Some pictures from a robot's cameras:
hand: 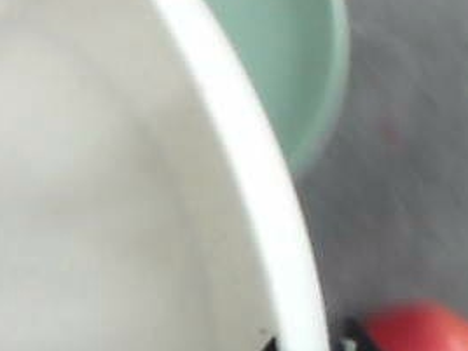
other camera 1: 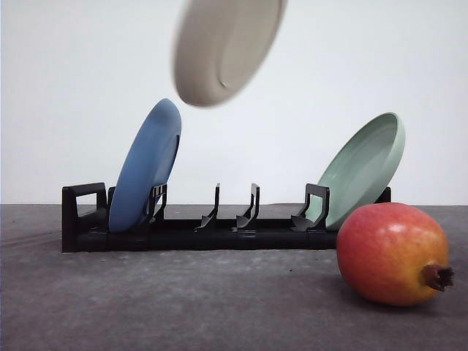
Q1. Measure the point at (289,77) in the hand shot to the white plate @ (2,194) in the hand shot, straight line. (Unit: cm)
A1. 22.6

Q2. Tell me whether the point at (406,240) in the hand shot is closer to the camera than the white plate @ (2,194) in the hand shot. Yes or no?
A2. no

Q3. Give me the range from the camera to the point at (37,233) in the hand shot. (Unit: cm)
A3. 18.1

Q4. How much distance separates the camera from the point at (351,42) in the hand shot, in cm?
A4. 52.1

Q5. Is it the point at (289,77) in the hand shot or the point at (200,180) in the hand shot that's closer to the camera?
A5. point at (200,180) in the hand shot

